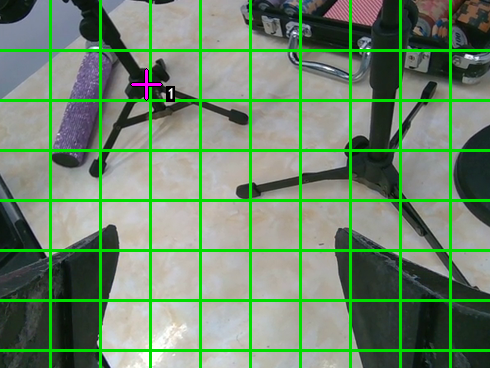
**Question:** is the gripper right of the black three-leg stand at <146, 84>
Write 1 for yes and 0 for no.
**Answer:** 1

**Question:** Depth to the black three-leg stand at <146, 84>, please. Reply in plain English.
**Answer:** Close to 0.399 m.

